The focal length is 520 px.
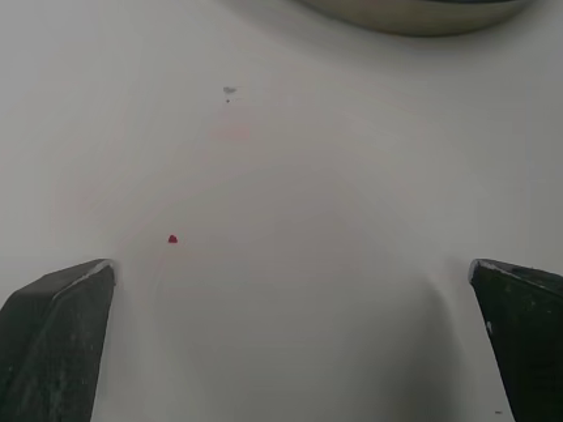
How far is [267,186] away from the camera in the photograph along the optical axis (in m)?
0.11

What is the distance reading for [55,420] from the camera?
66mm

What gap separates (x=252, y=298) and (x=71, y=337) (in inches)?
1.56

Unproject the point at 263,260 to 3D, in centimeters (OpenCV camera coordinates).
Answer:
(-0.4, 1.0, 10.7)

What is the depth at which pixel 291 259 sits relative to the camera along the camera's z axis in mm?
109

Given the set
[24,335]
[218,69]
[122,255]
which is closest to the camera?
[24,335]

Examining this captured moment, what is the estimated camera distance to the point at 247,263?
107mm

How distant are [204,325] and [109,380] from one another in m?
0.02

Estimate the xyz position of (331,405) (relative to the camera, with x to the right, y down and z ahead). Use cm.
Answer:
(1.0, 3.7, 9.9)

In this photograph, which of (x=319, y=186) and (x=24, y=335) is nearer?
(x=24, y=335)

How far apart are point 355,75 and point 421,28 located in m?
0.02

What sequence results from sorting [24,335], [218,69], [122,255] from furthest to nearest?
[218,69] > [122,255] > [24,335]

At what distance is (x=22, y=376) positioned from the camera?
2.29 inches

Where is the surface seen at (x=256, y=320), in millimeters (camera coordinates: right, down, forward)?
(-5, 22, 102)

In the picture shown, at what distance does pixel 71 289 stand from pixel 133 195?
35 mm

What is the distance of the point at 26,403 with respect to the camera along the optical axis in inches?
2.31

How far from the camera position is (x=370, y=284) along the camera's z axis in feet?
0.36

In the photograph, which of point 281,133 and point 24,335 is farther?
point 281,133

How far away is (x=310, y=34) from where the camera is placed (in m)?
0.13

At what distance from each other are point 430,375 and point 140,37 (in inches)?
3.95

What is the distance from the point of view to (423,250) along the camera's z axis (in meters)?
0.12

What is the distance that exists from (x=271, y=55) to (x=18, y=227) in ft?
0.23

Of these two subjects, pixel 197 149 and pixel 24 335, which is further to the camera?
pixel 197 149
